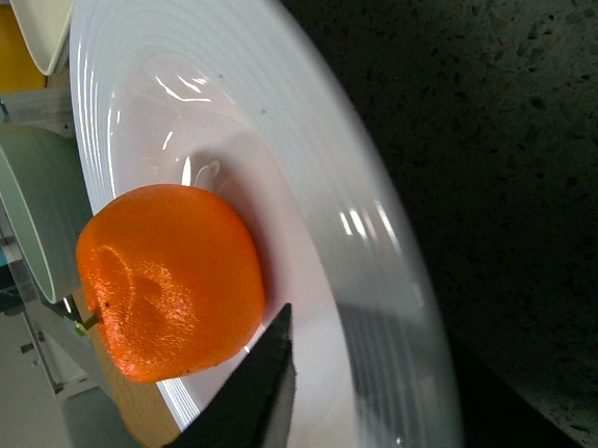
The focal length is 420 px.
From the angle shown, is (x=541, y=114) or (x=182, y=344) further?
(x=182, y=344)

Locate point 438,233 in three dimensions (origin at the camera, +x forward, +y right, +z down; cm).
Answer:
(10.4, 3.5, 0.2)

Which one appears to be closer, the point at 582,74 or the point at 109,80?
the point at 582,74

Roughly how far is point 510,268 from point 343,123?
56 mm

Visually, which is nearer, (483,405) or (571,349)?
(483,405)

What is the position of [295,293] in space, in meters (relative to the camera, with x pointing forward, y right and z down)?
(0.142, -0.001, 0.024)

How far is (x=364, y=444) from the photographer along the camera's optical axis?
0.09 metres

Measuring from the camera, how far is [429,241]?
4.22 inches

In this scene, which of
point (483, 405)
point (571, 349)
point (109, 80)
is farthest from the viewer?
point (109, 80)

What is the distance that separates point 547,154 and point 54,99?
1.262ft

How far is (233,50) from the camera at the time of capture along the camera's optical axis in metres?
0.08

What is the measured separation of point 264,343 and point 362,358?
19 millimetres

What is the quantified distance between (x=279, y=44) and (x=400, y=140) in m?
0.04

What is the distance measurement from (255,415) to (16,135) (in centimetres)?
27.2

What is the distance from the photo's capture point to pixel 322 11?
109 millimetres

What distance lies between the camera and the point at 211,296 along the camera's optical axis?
12.6 cm

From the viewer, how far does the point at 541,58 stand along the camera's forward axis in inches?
2.92

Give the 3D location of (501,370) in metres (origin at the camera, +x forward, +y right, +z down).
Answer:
(0.103, 0.051, 0.037)

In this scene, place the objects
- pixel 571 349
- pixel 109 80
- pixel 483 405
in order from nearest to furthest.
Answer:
pixel 483 405
pixel 571 349
pixel 109 80

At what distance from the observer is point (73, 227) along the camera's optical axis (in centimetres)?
26.3

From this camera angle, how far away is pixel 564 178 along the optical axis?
0.255 ft

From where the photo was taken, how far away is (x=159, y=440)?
15.00 inches
